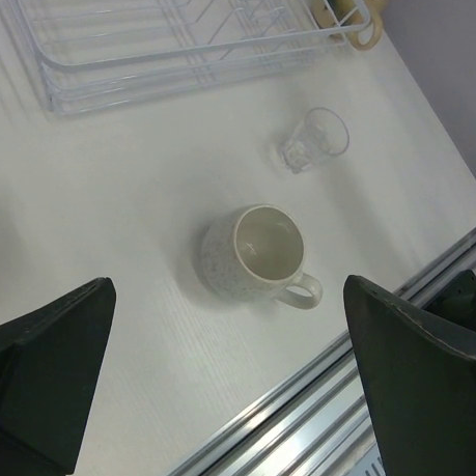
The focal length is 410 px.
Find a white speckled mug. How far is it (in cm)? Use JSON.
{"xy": [253, 249], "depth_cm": 43.3}
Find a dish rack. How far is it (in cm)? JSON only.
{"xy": [101, 47], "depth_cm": 46.7}
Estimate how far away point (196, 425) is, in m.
0.388
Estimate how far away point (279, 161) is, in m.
0.522
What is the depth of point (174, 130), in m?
0.473
